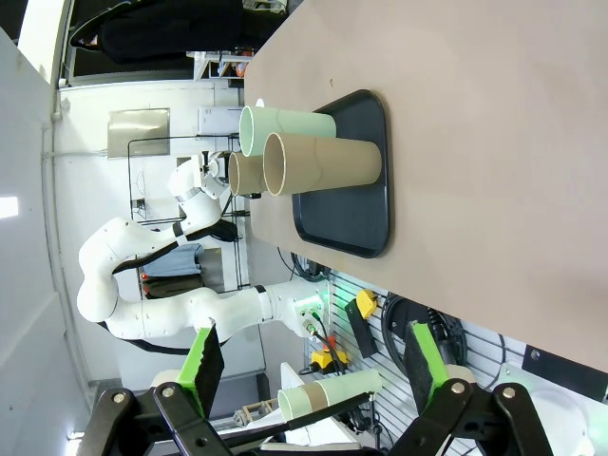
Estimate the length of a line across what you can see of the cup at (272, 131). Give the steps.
Physical size ≈ 17.3 cm
Edges: (239, 131), (335, 131)
Apparent size = 335 - 239 = 96 px
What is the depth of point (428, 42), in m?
0.371
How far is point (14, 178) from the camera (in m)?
2.434
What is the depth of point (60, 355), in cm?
337.5
